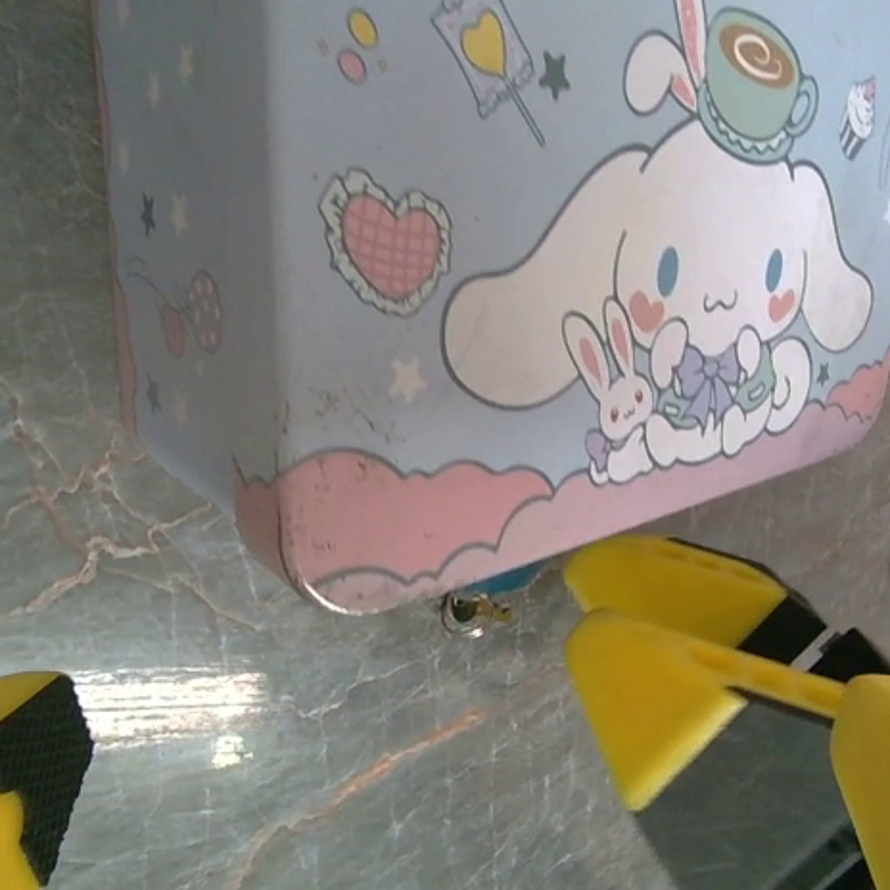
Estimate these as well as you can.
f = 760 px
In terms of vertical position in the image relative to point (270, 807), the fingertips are further up.
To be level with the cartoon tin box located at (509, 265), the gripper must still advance 35mm.
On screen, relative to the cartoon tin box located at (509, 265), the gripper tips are lower.
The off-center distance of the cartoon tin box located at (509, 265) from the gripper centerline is 7mm right.
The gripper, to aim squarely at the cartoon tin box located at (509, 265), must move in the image up.
